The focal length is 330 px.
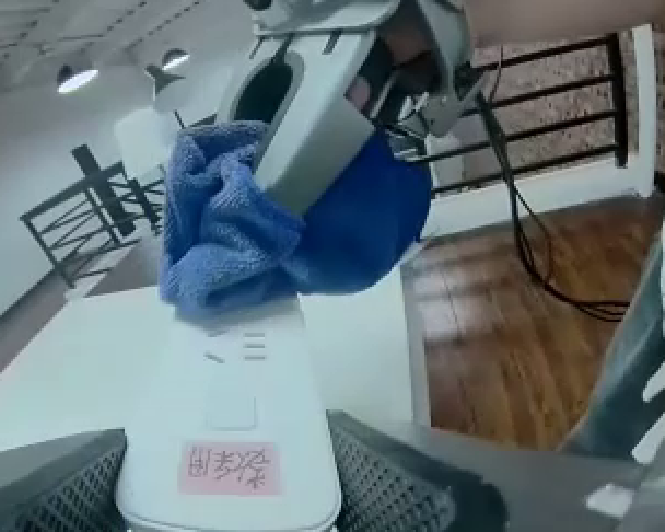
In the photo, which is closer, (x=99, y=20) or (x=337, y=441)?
(x=337, y=441)

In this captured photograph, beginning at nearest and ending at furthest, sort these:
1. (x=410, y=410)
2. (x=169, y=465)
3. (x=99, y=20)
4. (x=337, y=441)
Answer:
(x=169, y=465)
(x=337, y=441)
(x=410, y=410)
(x=99, y=20)

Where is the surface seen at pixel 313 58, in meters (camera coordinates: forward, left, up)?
(0.132, 0.003, 0.090)

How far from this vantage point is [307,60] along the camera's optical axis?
134mm

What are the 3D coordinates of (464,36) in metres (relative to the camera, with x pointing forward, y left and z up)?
(0.139, -0.068, 0.102)

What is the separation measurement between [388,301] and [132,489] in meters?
0.354

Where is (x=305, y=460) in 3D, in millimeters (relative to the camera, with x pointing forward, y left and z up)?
(92, 5, -57)

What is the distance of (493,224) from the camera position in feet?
5.826

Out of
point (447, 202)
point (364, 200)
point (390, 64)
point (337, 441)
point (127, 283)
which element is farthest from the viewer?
point (447, 202)

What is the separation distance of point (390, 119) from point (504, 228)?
5.686 ft

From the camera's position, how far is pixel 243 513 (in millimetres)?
73

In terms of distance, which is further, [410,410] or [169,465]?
[410,410]

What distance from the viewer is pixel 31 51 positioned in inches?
93.89

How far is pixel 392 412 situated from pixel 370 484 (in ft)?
0.700

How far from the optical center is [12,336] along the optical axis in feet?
7.224

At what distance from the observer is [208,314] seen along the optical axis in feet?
0.450

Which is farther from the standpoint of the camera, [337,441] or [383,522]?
[337,441]

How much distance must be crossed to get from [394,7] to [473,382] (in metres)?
1.163

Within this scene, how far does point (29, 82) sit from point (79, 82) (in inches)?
57.95

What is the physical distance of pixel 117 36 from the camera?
3751mm

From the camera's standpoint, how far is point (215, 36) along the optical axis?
443.5 centimetres

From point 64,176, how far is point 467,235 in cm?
470.2

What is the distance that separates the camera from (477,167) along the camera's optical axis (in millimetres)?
1904
